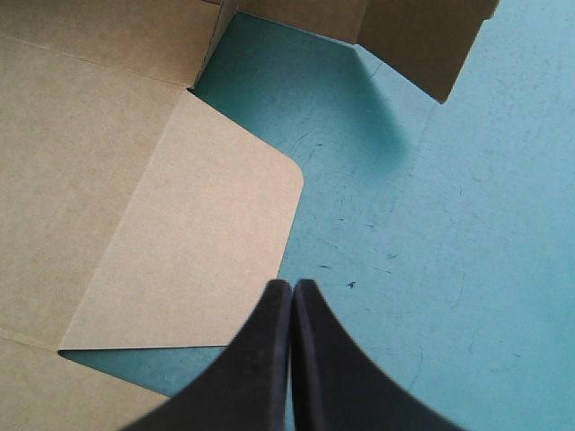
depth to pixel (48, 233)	25.3 cm
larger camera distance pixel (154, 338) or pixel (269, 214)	pixel (269, 214)
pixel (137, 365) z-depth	22.9 cm
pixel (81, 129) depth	28.7 cm
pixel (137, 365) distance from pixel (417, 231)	18.2 cm
